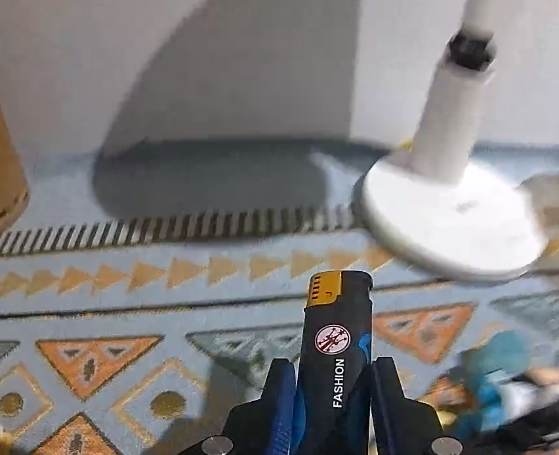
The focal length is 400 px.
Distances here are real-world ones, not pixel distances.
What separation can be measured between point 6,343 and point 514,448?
29.5 cm

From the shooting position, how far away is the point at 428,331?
22.8 cm

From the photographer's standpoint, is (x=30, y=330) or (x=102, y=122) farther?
(x=102, y=122)

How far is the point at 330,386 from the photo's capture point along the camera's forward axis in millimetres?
111

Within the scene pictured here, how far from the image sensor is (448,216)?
288 mm

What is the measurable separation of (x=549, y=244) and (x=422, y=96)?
0.18m

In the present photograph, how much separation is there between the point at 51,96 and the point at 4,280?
0.17 m

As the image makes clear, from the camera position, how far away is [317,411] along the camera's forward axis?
10.7 cm

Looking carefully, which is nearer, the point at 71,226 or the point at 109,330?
the point at 109,330

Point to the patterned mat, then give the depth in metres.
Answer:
(105,354), 0.211 metres

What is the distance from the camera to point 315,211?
31.4cm

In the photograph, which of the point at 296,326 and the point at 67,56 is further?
the point at 67,56

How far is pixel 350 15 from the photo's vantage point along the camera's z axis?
301 mm

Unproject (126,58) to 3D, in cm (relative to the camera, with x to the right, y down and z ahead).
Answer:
(-13.3, -14.5, 30.6)

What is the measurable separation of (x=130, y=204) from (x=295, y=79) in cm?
17.4

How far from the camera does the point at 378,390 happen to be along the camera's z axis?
0.10 metres

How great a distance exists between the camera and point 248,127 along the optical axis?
0.36m

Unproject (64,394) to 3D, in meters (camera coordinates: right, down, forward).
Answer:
(-0.123, 0.088, 0.188)
